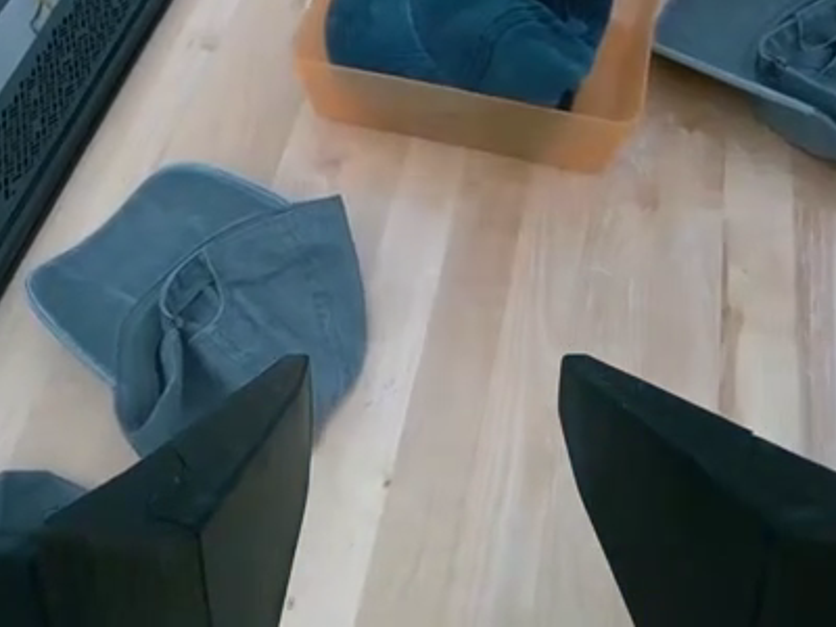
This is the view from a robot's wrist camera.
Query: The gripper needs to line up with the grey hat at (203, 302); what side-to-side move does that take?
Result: Left by 119 mm.
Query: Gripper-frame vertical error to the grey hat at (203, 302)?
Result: Down by 127 mm.
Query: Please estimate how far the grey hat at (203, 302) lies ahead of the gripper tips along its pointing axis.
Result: About 318 mm.
